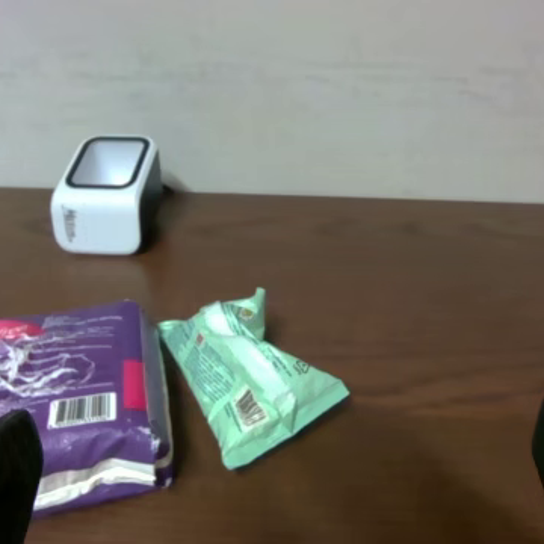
**Question:** Is it a move to the right to line the TCP up with the white scanner at <108, 194>? (Y/N)
**Answer:** N

**Question:** Is the purple pack at <67, 364> leftwards compared to the claw? (Y/N)
**Answer:** Y

**Question:** Is the green packet at <262, 393> within a radius of 10 inches around the gripper fingertips? (Y/N)
**Answer:** Y

**Question:** State whether the white label at <91, 408> appears left or right of the gripper.
**Answer:** left

